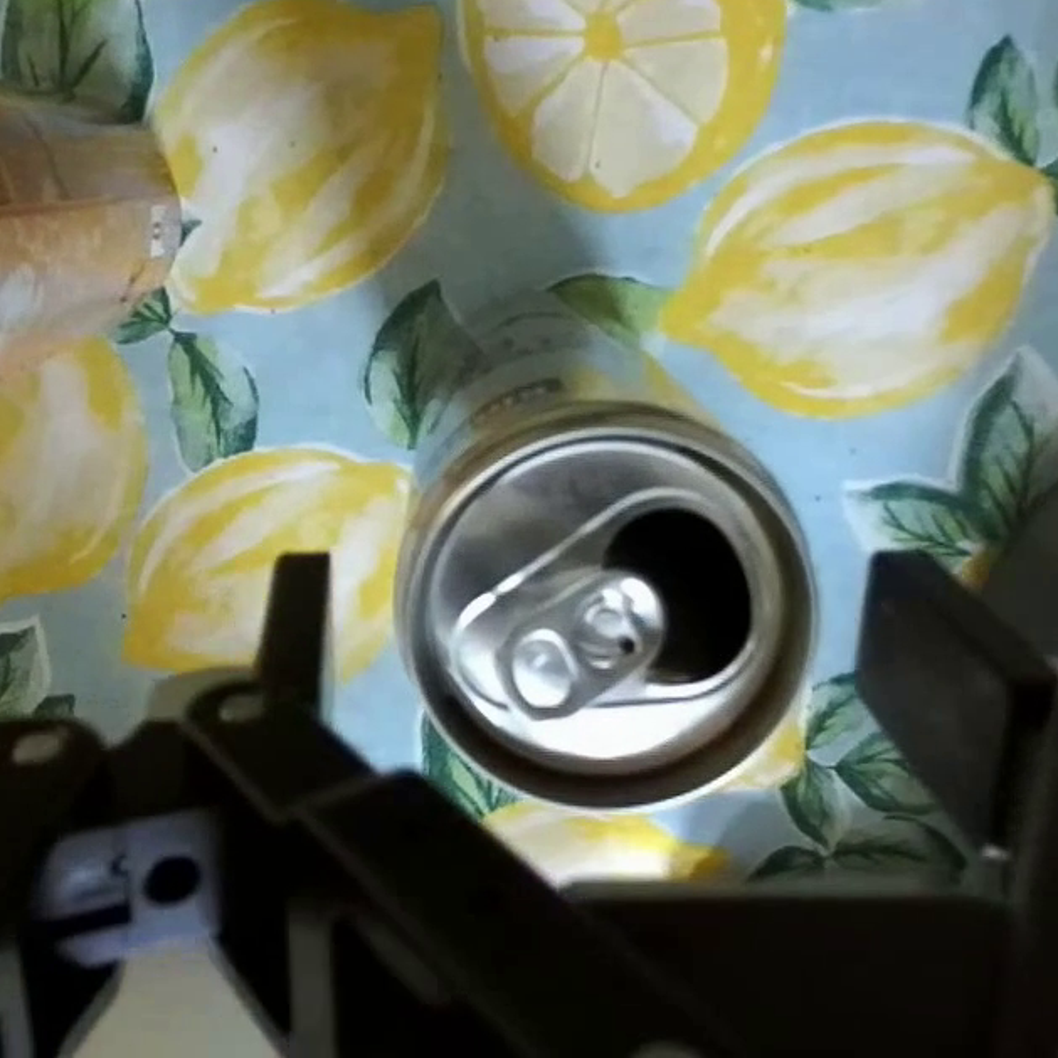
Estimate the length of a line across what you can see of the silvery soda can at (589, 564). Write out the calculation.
Real size ~ 5.6 cm
Endpoints: (417, 501), (810, 646)
Size in pixels = sqrt((810 - 417)**2 + (646 - 501)**2) = 419 px
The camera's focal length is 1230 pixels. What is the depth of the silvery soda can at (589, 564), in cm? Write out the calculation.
Distance = focal length * real size / size in pixels = 1230 * 5.6 / 419 = 16.4 cm
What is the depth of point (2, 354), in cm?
19.7
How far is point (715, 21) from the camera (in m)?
0.287
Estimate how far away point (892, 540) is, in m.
0.316
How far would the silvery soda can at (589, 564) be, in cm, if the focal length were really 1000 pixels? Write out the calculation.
Distance = focal length * real size / size in pixels = 1000 * 5.6 / 419 = 13.4 cm
